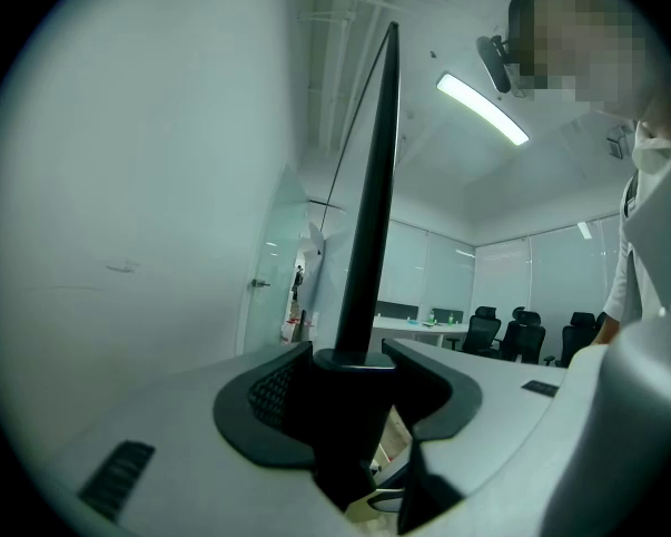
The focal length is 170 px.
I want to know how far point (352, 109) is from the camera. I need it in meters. It's roughly 1.64 metres from the lens.
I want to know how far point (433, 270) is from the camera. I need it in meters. It's roughly 2.43 metres from the lens.
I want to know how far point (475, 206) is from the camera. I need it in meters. It's roughly 2.57 metres from the lens.
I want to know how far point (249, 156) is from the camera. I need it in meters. It's roughly 1.04 metres from the lens.
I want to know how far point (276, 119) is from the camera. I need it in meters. It's roughly 1.19 metres from the lens.
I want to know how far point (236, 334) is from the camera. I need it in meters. It's roughly 1.41 metres from the lens.
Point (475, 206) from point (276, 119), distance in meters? About 3.58 metres, straight-line.
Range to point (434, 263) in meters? Maybe 2.44 metres.
